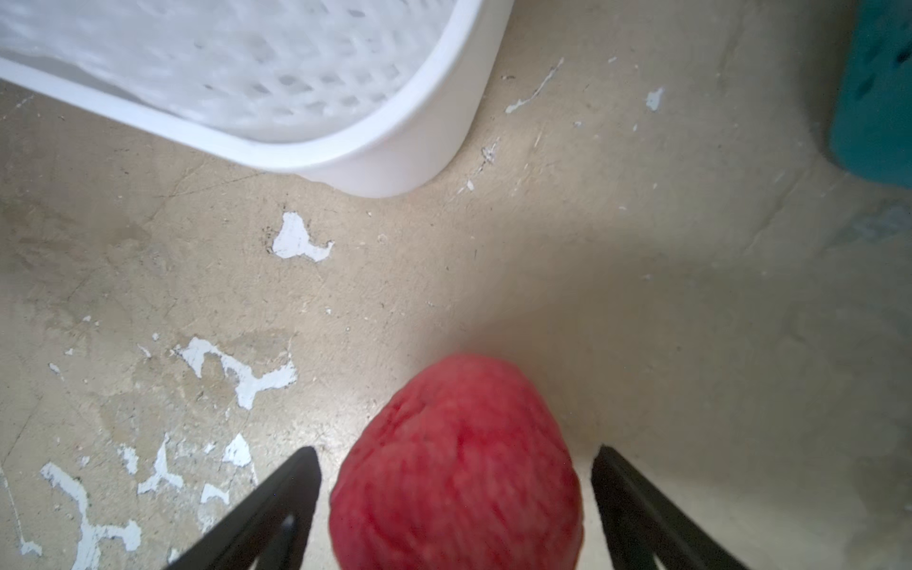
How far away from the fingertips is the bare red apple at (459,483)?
3cm.
